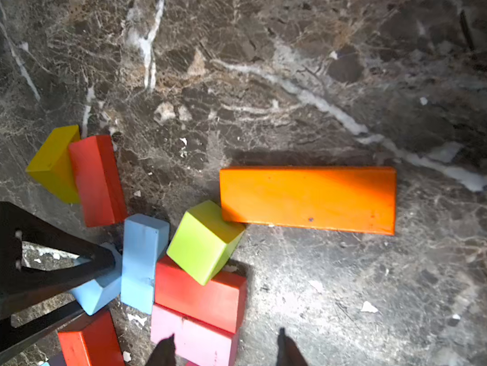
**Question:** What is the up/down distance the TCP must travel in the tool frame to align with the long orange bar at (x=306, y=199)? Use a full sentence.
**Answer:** Viewed through the wrist-mounted camera, the long orange bar at (x=306, y=199) is displaced vertically from the gripper's boresight by 10 mm up.

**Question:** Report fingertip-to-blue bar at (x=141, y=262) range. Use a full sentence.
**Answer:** The blue bar at (x=141, y=262) lies roughly 125 mm from the fingertips.

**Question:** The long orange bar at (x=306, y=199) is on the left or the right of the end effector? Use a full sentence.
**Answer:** With respect to the fingers, the long orange bar at (x=306, y=199) is located on the right.

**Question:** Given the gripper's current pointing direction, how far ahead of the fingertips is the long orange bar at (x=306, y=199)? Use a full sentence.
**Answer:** Counting only the direction the gripper points, the long orange bar at (x=306, y=199) is ahead of the jaw tips by 73 mm.

